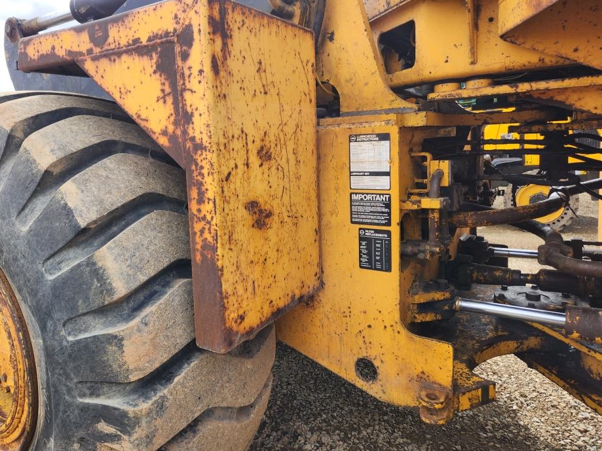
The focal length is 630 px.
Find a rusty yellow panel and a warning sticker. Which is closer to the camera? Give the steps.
Rusty yellow panel: pixel (218, 141), depth ≈ 182.1 cm
Warning sticker: pixel (370, 161), depth ≈ 225.3 cm
Depths: 182.1 < 225.3
Closer: rusty yellow panel
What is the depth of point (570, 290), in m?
2.676
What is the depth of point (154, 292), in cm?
189.0
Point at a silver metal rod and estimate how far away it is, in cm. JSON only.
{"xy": [512, 312], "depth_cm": 231.1}
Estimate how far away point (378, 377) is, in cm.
232.3
